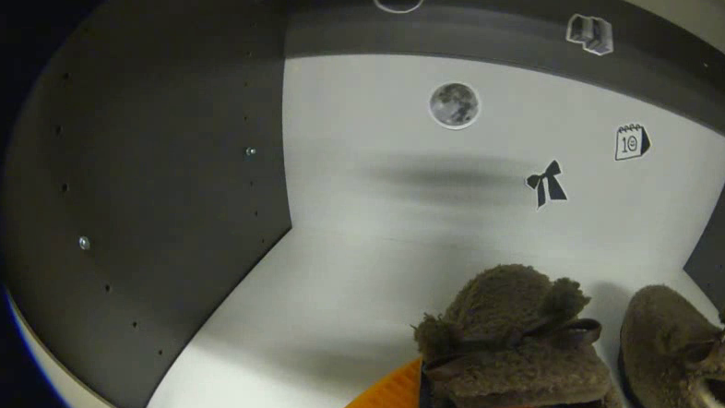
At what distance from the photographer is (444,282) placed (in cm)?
24.4

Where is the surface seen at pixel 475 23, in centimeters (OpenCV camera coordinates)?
(7.6, -17.1, 18.6)

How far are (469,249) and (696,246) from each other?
30.4 cm

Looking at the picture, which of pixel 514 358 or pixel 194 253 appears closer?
pixel 514 358

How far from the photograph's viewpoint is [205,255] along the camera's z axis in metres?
0.205

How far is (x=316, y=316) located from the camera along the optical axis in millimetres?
213

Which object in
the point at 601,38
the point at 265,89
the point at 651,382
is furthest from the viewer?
the point at 265,89

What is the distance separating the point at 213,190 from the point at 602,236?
36.9cm

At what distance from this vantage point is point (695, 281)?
0.545ft

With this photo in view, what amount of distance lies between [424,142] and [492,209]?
3.83 inches

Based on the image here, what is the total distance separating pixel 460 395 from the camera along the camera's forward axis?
79 mm

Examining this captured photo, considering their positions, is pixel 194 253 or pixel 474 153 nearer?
pixel 194 253

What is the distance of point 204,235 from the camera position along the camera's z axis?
203mm

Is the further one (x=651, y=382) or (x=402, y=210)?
(x=402, y=210)

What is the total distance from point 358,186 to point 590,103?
0.236 meters

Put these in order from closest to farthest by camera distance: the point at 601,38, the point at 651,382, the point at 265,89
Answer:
the point at 651,382 < the point at 601,38 < the point at 265,89

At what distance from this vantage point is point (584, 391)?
0.205 ft

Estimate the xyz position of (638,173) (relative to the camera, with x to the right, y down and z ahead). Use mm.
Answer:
(254, -44, 187)

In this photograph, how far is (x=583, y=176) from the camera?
21.3cm

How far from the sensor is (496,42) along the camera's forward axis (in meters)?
0.188

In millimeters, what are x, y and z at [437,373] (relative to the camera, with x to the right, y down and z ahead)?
(25, 73, 93)

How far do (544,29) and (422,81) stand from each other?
0.117m

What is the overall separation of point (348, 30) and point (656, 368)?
35.2 cm
